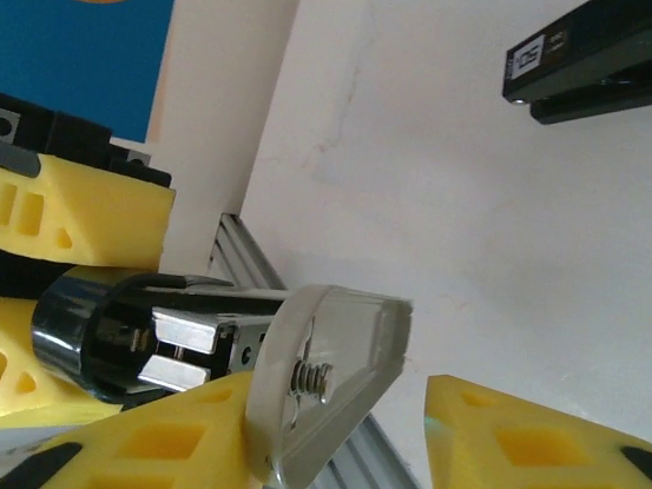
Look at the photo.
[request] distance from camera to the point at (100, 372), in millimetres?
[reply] 101 mm
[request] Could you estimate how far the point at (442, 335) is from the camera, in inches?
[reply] 10.7 in
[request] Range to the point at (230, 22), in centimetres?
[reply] 59.2 cm
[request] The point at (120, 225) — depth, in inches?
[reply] 4.5 in
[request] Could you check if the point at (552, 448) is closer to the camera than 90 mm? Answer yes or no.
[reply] yes
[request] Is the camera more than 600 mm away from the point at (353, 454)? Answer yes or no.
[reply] no
